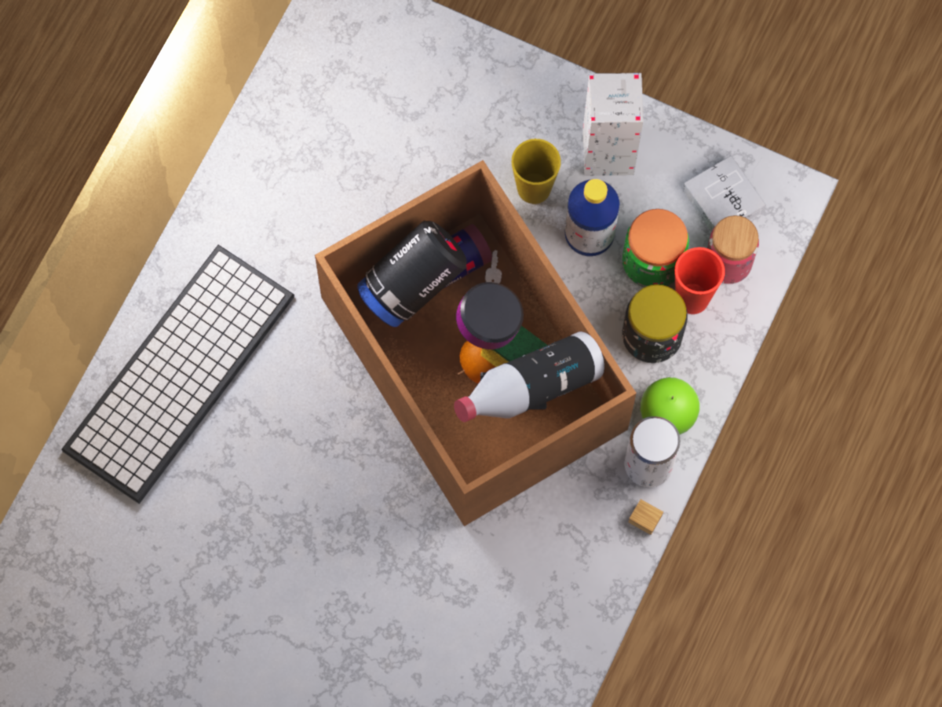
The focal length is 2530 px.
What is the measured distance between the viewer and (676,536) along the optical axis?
169.58 inches

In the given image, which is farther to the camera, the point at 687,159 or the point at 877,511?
the point at 877,511

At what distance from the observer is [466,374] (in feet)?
11.222

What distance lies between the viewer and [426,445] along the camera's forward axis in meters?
3.309

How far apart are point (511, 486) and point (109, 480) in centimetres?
54.1

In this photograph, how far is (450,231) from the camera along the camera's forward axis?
3.520 meters

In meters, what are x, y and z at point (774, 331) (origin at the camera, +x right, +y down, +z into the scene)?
(0.530, -0.039, 4.422)

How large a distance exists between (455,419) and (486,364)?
9.5 centimetres

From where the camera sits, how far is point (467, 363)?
340.2 centimetres

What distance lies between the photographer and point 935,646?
425.1 centimetres

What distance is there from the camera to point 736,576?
428.7 centimetres

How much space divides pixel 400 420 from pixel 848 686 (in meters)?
1.188

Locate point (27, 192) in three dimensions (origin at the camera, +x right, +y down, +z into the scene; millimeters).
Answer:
(-788, -286, 4496)

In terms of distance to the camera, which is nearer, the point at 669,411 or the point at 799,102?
the point at 669,411

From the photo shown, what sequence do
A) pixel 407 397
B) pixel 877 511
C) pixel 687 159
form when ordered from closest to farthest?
pixel 407 397 → pixel 687 159 → pixel 877 511

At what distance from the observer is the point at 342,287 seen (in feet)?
10.881

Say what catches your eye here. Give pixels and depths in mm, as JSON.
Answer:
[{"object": "can", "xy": [489, 315], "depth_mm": 3329}]

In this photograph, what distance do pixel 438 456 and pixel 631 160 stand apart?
53.1 cm
